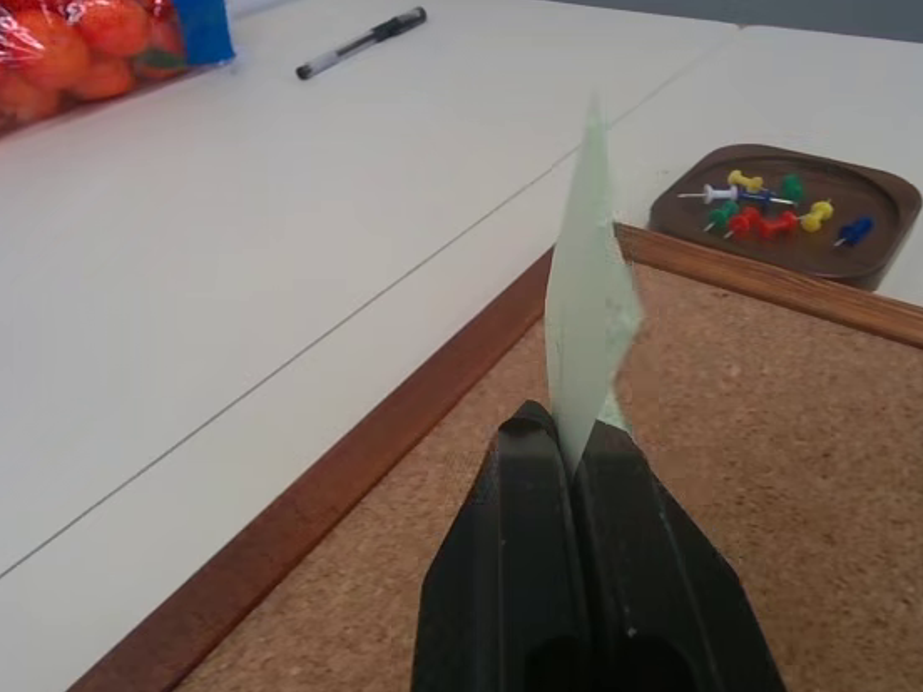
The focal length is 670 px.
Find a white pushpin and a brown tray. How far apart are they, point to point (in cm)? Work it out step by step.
White pushpin: pixel (708, 194), depth ≈ 26.4 cm
Brown tray: pixel (860, 191), depth ≈ 26.3 cm
Difference in the image plane ≈ 6.1 cm
Depth difference = 26.4 - 26.3 = 0.1 cm
Straight-line distance = √(difference in the image plane² + depth difference²) = √(6.1² + 0.1²) = 6.1 cm
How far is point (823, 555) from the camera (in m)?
0.149
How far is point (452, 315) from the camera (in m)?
0.238
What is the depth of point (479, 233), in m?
0.279
